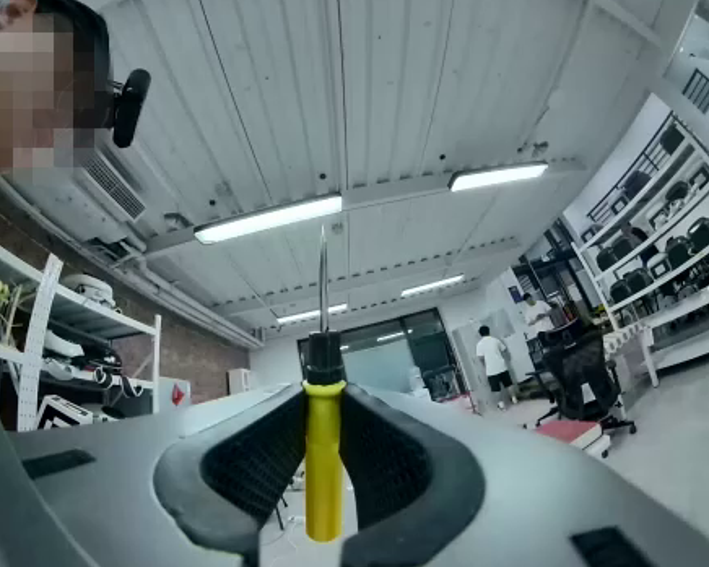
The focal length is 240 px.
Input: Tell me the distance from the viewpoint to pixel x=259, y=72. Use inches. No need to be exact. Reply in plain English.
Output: Pixel x=259, y=72 is at a depth of 44 in.
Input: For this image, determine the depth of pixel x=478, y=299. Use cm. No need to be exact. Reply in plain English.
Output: Relative to the camera, pixel x=478, y=299 sits at a depth of 590 cm.
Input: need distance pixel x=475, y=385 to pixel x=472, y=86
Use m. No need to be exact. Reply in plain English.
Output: The distance separating pixel x=475, y=385 and pixel x=472, y=86 is roughly 5.08 m.
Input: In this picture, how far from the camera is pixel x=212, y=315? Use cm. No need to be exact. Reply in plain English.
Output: From the lens, pixel x=212, y=315 is about 326 cm away.
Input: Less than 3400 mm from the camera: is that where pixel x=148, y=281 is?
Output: yep
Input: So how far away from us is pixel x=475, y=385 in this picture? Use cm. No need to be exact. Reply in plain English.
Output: The camera sees pixel x=475, y=385 at a depth of 475 cm.
